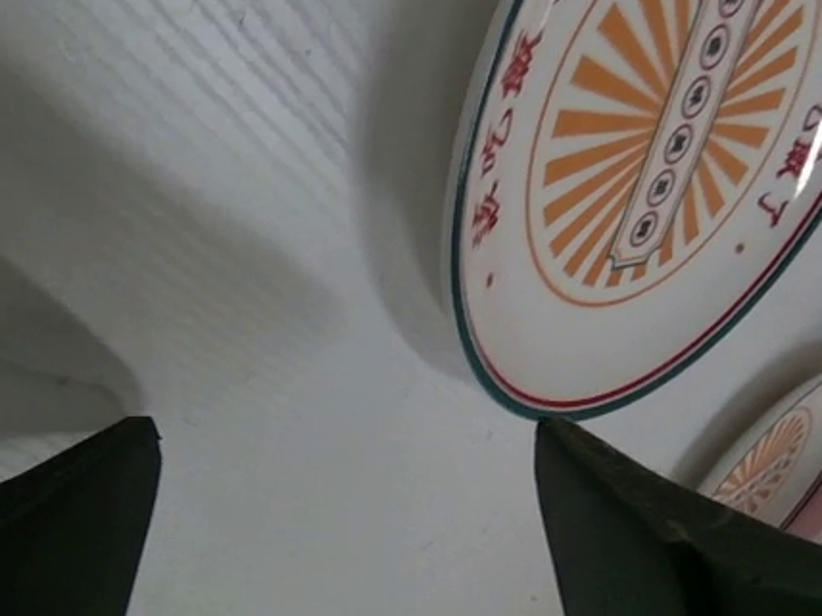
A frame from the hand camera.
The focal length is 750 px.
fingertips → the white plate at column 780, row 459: 0.378 meters
